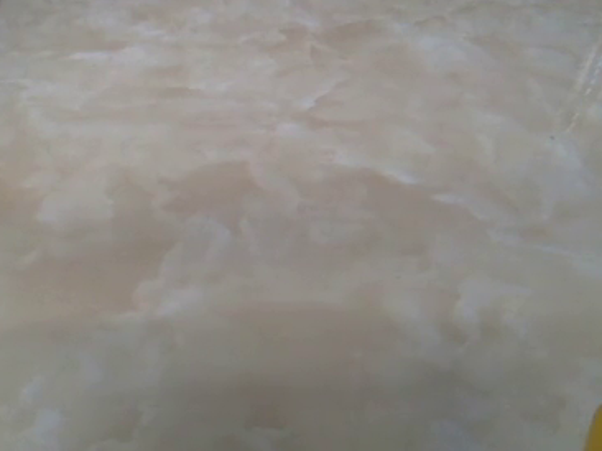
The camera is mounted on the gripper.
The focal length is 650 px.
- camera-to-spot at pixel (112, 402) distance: 19 centimetres
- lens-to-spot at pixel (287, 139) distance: 27 centimetres
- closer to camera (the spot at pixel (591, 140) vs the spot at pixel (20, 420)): the spot at pixel (20, 420)
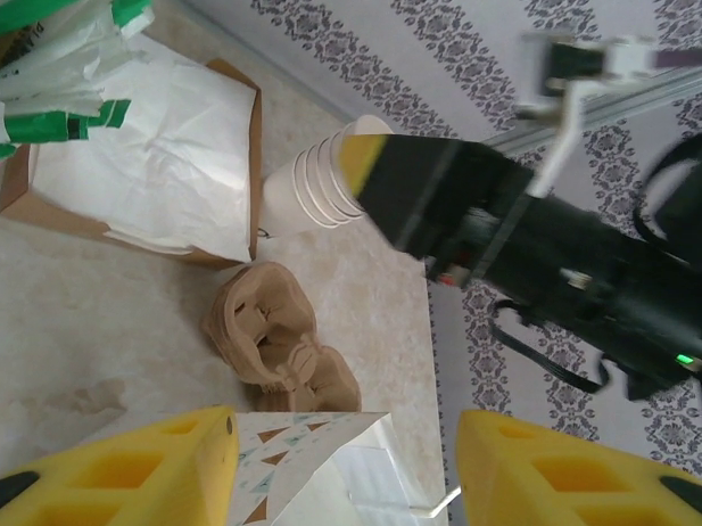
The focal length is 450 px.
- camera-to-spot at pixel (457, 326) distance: 88 centimetres
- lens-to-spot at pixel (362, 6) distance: 57 centimetres
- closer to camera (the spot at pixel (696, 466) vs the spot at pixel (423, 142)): the spot at pixel (423, 142)
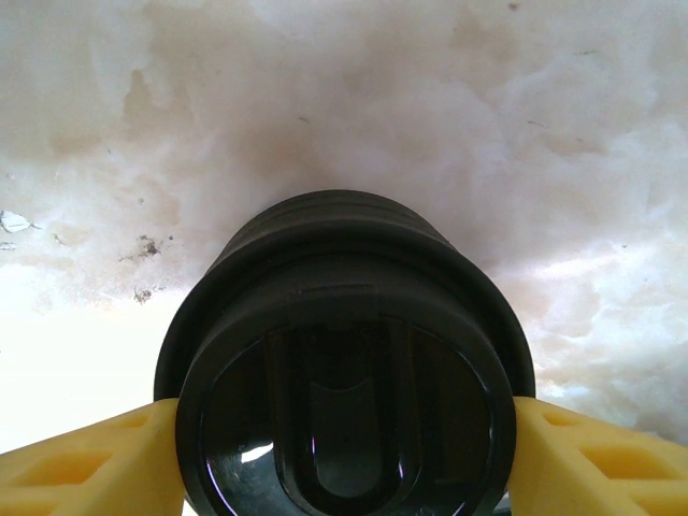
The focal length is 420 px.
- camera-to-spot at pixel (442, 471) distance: 9 centimetres
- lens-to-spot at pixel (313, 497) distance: 8 centimetres
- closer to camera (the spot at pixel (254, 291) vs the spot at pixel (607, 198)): the spot at pixel (254, 291)
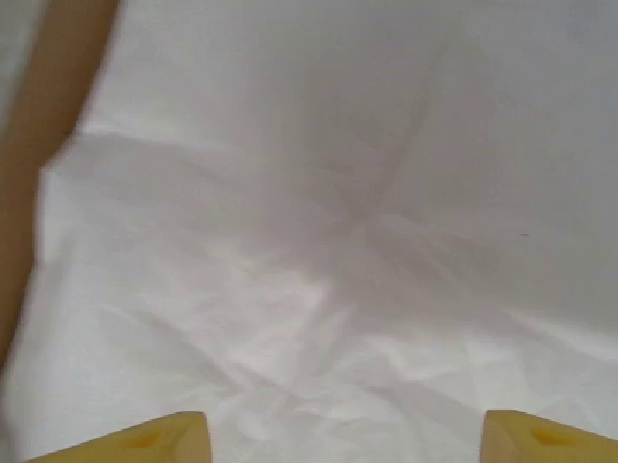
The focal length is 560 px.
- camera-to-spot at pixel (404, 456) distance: 13 centimetres
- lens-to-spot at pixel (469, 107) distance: 15 centimetres
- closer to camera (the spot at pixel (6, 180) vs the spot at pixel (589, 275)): the spot at pixel (589, 275)
